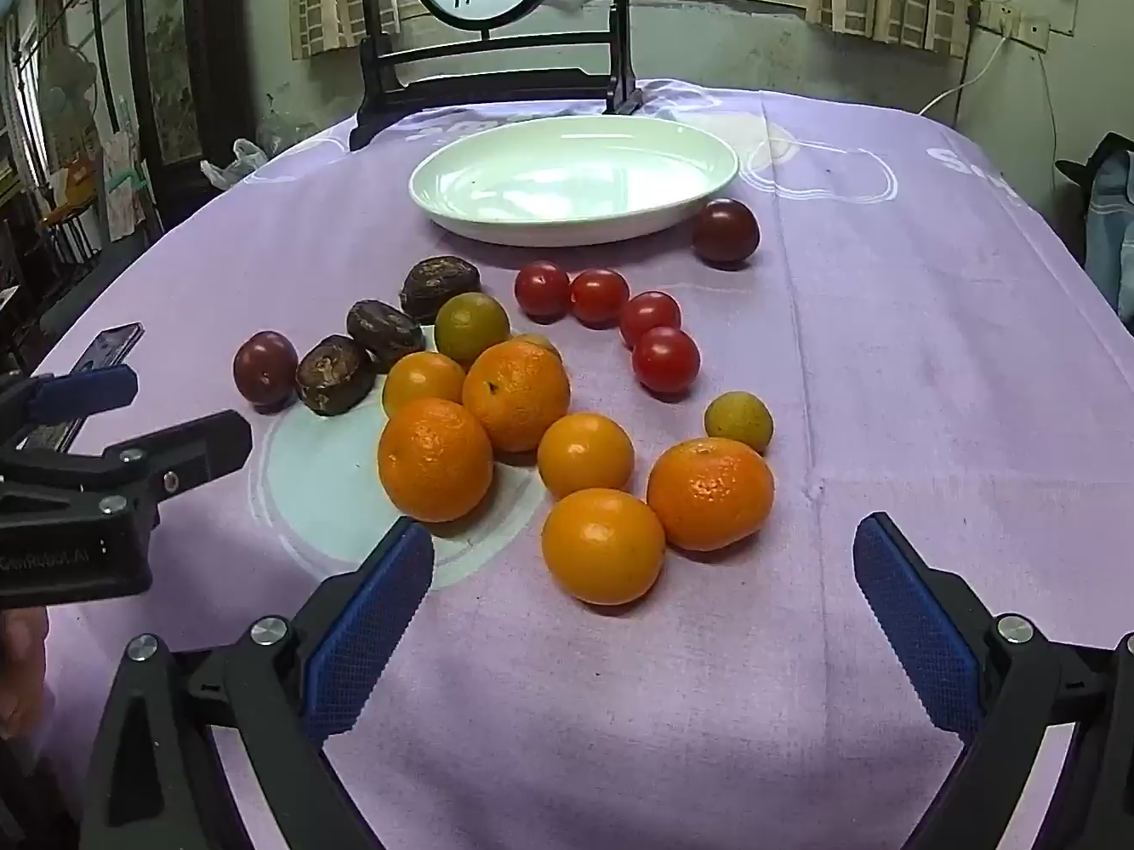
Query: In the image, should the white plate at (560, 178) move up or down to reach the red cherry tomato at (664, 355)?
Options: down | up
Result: down
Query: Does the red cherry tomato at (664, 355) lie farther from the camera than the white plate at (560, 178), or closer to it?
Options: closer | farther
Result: closer
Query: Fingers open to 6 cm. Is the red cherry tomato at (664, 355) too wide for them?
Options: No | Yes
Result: No
